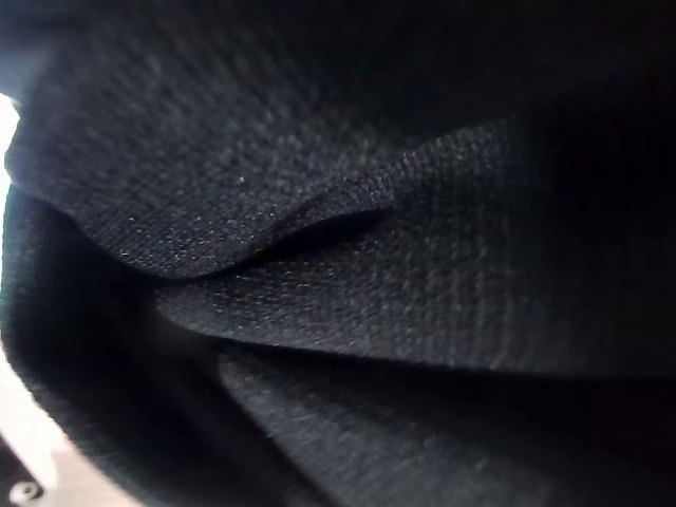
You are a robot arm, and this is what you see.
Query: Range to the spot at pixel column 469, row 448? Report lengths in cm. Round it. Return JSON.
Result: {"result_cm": 7}
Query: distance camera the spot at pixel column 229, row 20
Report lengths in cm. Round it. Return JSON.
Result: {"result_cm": 7}
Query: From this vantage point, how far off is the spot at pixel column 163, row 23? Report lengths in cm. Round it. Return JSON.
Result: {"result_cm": 7}
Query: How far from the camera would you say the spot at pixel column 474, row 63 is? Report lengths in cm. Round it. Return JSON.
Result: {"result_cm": 7}
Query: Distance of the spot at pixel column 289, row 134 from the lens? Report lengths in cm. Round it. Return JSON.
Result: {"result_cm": 8}
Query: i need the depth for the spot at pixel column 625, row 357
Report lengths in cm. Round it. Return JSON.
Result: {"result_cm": 7}
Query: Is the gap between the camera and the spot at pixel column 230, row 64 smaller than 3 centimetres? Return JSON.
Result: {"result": false}
